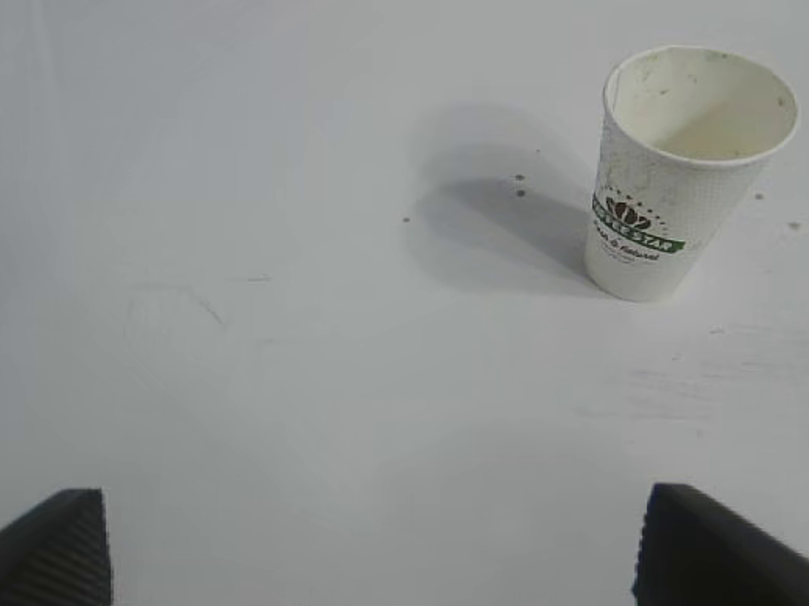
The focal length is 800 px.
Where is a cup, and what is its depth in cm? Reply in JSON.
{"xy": [695, 117], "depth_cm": 40.7}
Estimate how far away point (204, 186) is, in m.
0.49
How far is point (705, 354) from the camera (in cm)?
42.8
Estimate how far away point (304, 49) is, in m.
0.57
